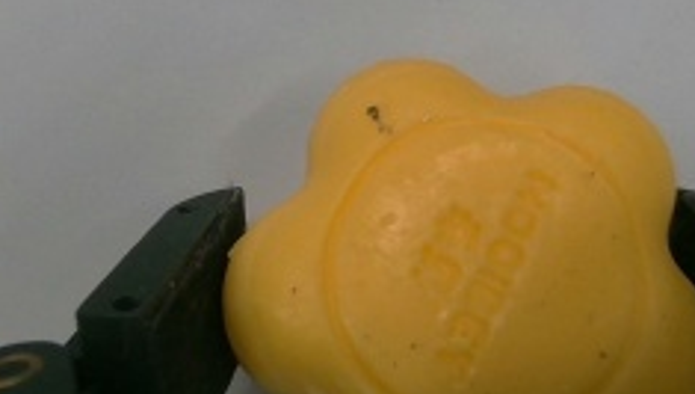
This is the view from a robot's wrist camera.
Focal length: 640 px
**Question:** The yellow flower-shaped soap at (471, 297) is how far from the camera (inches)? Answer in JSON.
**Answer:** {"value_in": 3.0}

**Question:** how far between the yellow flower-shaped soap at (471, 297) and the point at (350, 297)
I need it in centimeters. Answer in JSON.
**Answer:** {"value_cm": 1.5}

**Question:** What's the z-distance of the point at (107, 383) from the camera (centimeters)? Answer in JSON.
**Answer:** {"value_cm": 6.7}

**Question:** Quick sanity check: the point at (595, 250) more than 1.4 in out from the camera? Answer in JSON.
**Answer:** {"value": true}

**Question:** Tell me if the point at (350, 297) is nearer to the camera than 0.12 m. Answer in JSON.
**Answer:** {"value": true}

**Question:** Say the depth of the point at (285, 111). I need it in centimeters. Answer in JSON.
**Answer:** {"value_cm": 12.2}

